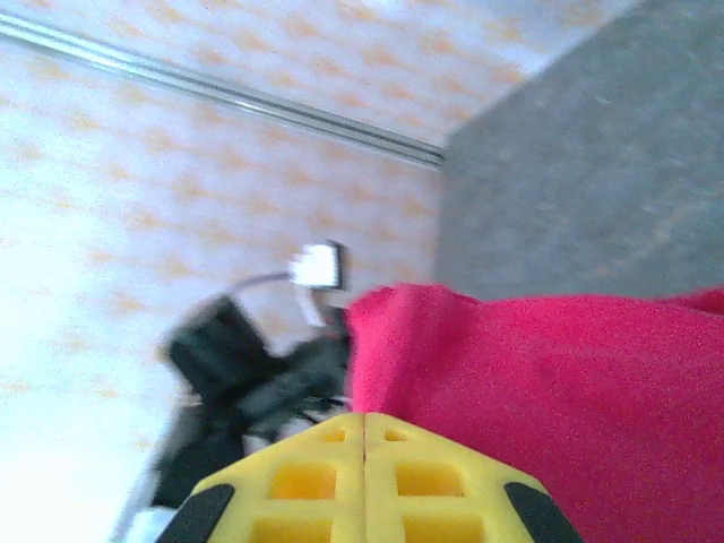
closer to viewer the surface at (627, 225) vs the surface at (189, 78):
The surface at (627, 225)
the surface at (255, 464) or the surface at (571, 291) farther away:
The surface at (571, 291)
the surface at (198, 51) range from camera:
71 cm
